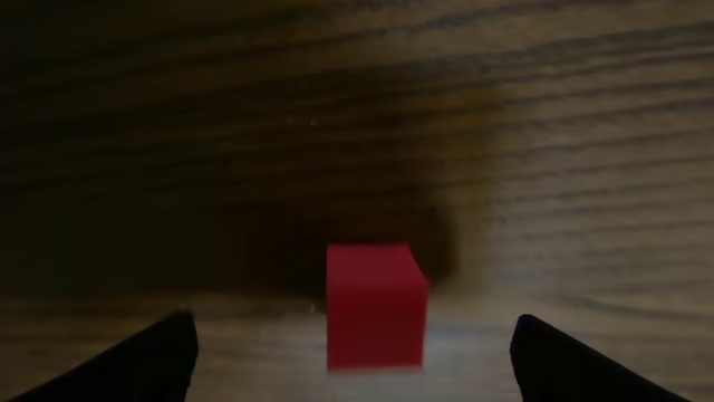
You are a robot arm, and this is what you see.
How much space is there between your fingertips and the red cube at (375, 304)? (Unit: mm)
13 mm
